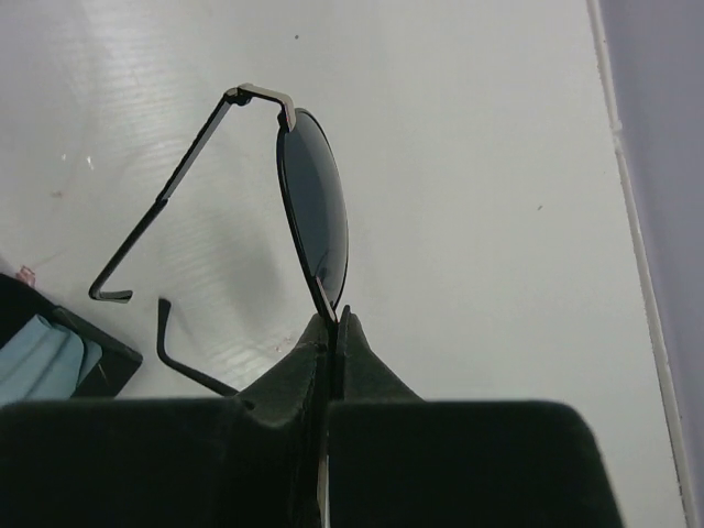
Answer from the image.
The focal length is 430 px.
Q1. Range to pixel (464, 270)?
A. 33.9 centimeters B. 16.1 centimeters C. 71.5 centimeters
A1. A. 33.9 centimeters

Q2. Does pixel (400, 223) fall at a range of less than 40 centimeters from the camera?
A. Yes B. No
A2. A. Yes

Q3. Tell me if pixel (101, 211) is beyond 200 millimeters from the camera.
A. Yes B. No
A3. A. Yes

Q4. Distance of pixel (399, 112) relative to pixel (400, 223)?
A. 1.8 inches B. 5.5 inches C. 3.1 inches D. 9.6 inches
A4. C. 3.1 inches

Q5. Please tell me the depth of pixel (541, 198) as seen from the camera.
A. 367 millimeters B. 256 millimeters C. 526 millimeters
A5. A. 367 millimeters

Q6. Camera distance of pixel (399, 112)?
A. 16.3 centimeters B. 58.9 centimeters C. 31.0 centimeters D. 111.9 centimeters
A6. C. 31.0 centimeters

